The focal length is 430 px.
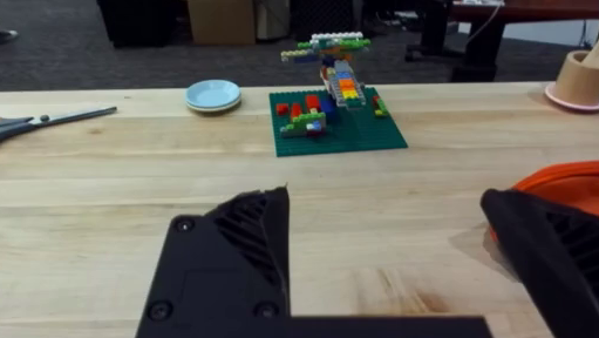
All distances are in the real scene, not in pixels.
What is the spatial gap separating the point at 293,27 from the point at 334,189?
3.118 metres

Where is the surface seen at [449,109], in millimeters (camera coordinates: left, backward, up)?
(-209, -599, 83)

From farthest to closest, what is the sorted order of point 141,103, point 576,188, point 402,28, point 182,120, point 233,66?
1. point 402,28
2. point 233,66
3. point 141,103
4. point 182,120
5. point 576,188

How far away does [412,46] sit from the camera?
3014 mm

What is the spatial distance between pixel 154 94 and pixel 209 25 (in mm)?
2728

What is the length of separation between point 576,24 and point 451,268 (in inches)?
132.46

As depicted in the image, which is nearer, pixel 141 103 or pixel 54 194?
pixel 54 194

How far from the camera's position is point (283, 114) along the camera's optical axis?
58.3 cm

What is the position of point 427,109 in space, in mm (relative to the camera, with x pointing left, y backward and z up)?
(-178, -600, 83)

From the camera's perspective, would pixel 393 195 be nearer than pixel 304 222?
No

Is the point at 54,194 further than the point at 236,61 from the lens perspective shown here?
No

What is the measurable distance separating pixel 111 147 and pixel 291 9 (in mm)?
3056

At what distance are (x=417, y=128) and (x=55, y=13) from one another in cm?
441.3

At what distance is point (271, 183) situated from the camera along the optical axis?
47.2 centimetres

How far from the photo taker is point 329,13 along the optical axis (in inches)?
124.38

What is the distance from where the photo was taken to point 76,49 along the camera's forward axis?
323.1 centimetres

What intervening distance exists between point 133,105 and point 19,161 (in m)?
0.169

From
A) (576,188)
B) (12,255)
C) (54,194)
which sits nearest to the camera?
(576,188)

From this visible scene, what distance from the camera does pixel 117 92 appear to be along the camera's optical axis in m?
0.650

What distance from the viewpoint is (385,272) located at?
37.2cm

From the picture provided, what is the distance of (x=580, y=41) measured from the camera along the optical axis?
3.032 meters

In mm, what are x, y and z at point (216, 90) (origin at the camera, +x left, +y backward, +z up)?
(123, -626, 115)

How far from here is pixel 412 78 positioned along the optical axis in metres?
2.745
